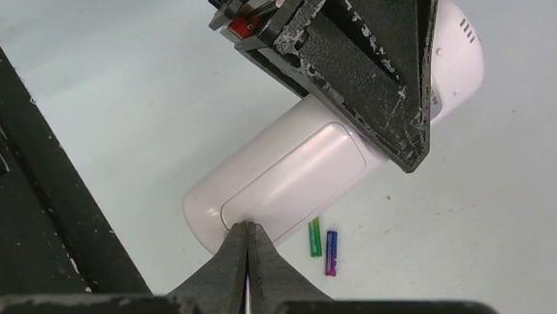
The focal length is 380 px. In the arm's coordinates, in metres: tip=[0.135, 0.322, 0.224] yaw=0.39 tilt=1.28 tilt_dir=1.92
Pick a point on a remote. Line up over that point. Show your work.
Remote: pixel (300, 177)
Where the gripper would land: (221, 295)
Error right in the image ≈ 0.019 m
Error up in the image ≈ 0.018 m
Image right, in the arm's axes = (cos(yaw), sin(yaw)) = (cos(0.39), sin(0.39)) = (0.925, 0.380)
Image up, in the arm's axes = (-sin(yaw), cos(yaw)) = (-0.380, 0.925)
Move = error right × image right + error up × image up = 0.019 × (0.925, 0.380) + 0.018 × (-0.380, 0.925) = (0.011, 0.024) m
Goal = tip + move = (0.135, 0.322) + (0.011, 0.024) = (0.146, 0.346) m
Distance to move = √(0.011² + 0.024²) = 0.026 m
Lined up before moving (within 0.02 m)? 0.026 ≥ 0.02, so no
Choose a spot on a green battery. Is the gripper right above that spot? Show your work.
Green battery: pixel (314, 237)
Where the gripper would land: (221, 295)
Error right in the image ≈ 0.088 m
Error up in the image ≈ 0.053 m
Image right, in the arm's axes = (cos(yaw), sin(yaw)) = (cos(0.39), sin(0.39)) = (0.925, 0.380)
Image up, in the arm's axes = (-sin(yaw), cos(yaw)) = (-0.380, 0.925)
Move = error right × image right + error up × image up = 0.088 × (0.925, 0.380) + 0.053 × (-0.380, 0.925) = (0.061, 0.082) m
Goal = tip + move = (0.135, 0.322) + (0.061, 0.082) = (0.196, 0.404) m
Distance to move = √(0.061² + 0.082²) = 0.102 m
Lined up (within 0.02 m)? 0.102 ≥ 0.02, so no
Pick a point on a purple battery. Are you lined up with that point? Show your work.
Purple battery: pixel (331, 253)
Where the gripper would land: (221, 295)
Error right in the image ≈ 0.103 m
Error up in the image ≈ 0.039 m
Image right, in the arm's axes = (cos(yaw), sin(yaw)) = (cos(0.39), sin(0.39)) = (0.925, 0.380)
Image up, in the arm's axes = (-sin(yaw), cos(yaw)) = (-0.380, 0.925)
Move = error right × image right + error up × image up = 0.103 × (0.925, 0.380) + 0.039 × (-0.380, 0.925) = (0.080, 0.075) m
Goal = tip + move = (0.135, 0.322) + (0.080, 0.075) = (0.215, 0.397) m
Distance to move = √(0.080² + 0.075²) = 0.110 m
Lined up (within 0.02 m)? 0.110 ≥ 0.02, so no
